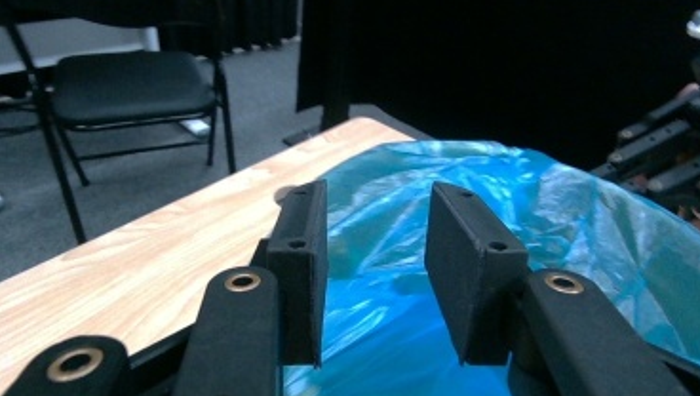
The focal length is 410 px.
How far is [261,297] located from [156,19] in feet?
3.22

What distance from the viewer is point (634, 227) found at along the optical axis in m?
0.21

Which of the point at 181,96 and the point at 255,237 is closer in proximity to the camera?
the point at 255,237

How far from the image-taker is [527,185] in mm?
227

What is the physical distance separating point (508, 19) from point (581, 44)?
7.77 inches

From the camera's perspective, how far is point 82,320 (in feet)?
1.10

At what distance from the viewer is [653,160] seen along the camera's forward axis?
26.4 cm

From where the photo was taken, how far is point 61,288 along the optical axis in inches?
14.09

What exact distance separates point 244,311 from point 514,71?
123.6 centimetres

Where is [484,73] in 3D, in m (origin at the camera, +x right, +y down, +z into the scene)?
(0.389, -0.362, 1.213)

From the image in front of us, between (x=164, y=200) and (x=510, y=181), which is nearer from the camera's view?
(x=510, y=181)

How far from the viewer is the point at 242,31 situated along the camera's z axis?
231.8 cm

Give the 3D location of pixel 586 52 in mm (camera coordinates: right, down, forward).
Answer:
(565, -347, 998)

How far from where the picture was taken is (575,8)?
0.98 meters

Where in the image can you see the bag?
[506,214]

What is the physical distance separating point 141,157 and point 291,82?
0.92m

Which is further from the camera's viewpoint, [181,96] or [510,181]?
[181,96]

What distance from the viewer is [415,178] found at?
0.672 feet
